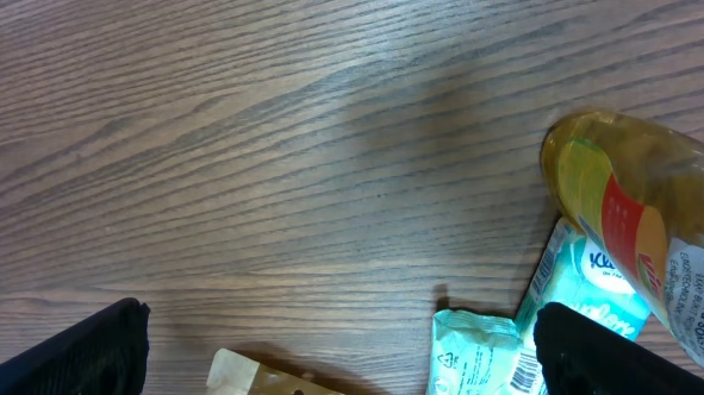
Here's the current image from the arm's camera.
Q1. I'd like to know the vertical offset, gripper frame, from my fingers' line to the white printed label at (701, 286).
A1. Up 1.2 cm

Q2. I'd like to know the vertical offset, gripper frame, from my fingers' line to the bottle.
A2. Up 2.2 cm

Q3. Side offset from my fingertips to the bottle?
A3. Right 8.7 cm

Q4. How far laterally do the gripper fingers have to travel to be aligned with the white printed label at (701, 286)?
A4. Right 8.1 cm

